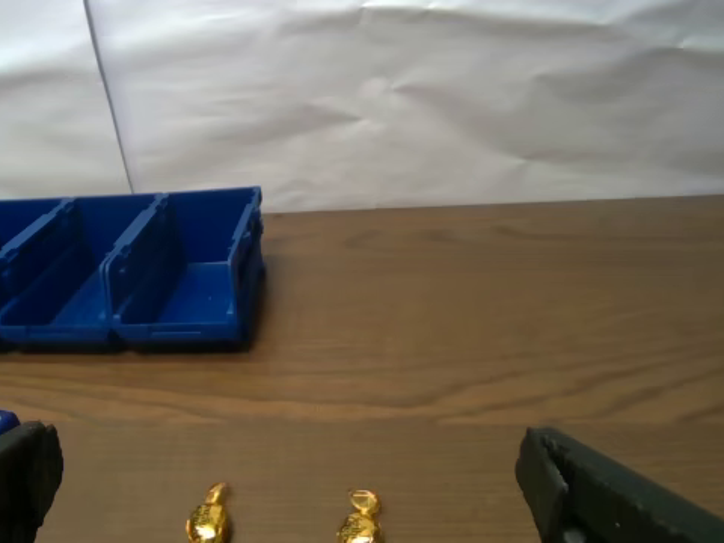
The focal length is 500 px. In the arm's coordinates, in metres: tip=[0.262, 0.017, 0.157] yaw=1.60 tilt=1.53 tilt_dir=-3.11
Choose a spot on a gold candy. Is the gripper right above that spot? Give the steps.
Gold candy: at (211, 522)
Spot straight below the gripper: below the picture
Offset right in the picture: about -0.060 m
Offset up in the picture: about 0.082 m
Picture right, in the arm's axes = (cos(yaw), sin(yaw)) = (cos(1.60), sin(1.60)) = (-0.029, 1.000)
Picture up, in the arm's axes = (-sin(yaw), cos(yaw)) = (-1.000, -0.029)
Move = offset right * picture right + offset up * picture up = -0.060 * (-0.029, 1.000) + 0.082 * (-1.000, -0.029) = (-0.080, -0.062) m
Target = tip + move = (0.262, 0.017) + (-0.080, -0.062) = (0.182, -0.045) m
Length of the move = sqrt((-0.080)^2 + (-0.062)^2) = 0.101 m
Lined up (within 0.02 m)? 0.101 >= 0.02, so no
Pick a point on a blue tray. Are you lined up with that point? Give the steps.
Blue tray: at (113, 270)
Spot straight below the gripper: below the picture
Offset right in the picture: about -0.153 m
Offset up in the picture: about 0.252 m
Picture right, in the arm's axes = (cos(yaw), sin(yaw)) = (cos(1.60), sin(1.60)) = (-0.029, 1.000)
Picture up, in the arm's axes = (-sin(yaw), cos(yaw)) = (-1.000, -0.029)
Move = offset right * picture right + offset up * picture up = -0.153 * (-0.029, 1.000) + 0.252 * (-1.000, -0.029) = (-0.248, -0.160) m
Target = tip + move = (0.262, 0.017) + (-0.248, -0.160) = (0.014, -0.143) m
Length of the move = sqrt((-0.248)^2 + (-0.160)^2) = 0.295 m
Lined up (within 0.02 m)? 0.295 >= 0.02, so no
